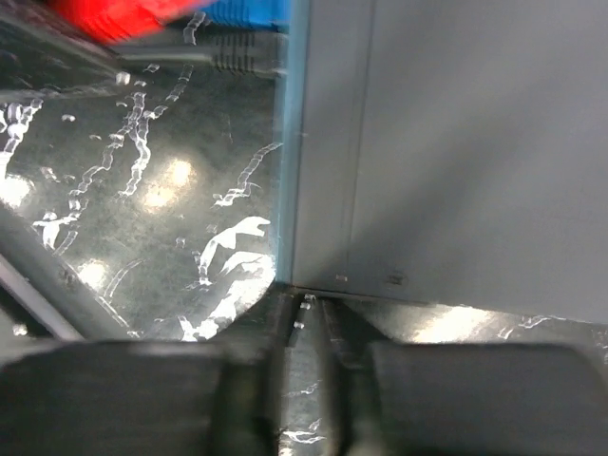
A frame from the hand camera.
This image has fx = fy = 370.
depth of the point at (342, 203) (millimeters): 102
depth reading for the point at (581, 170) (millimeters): 92
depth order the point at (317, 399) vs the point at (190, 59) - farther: point at (317, 399)
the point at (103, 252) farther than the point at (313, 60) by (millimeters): 69
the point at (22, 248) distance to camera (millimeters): 169
